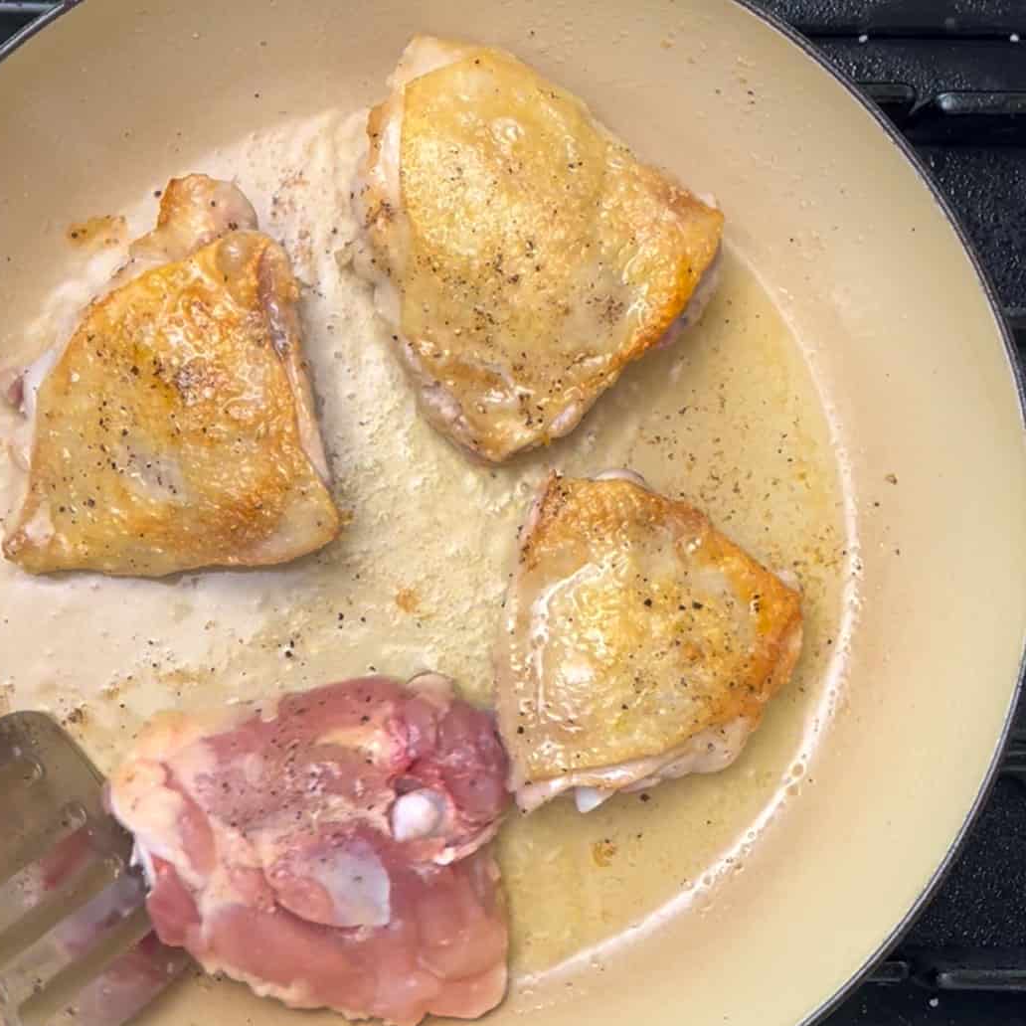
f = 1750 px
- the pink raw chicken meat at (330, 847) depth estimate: 50.9 centimeters.
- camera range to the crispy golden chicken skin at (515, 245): 49.2 centimeters.
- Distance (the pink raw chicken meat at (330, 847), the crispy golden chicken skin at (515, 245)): 18.0 centimeters.
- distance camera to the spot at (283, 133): 52.4 centimeters.
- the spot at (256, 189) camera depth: 52.5 centimeters.
